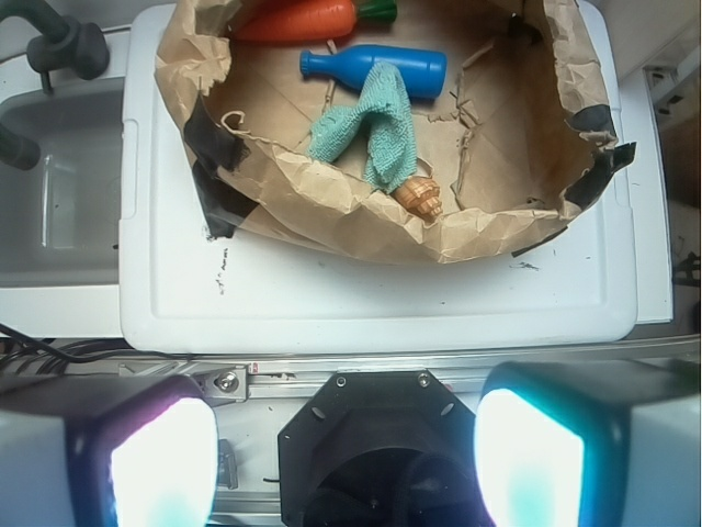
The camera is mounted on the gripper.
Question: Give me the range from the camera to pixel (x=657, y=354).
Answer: 29 centimetres

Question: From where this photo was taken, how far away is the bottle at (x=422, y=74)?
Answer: 27 centimetres

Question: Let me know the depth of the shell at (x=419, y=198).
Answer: 27 centimetres

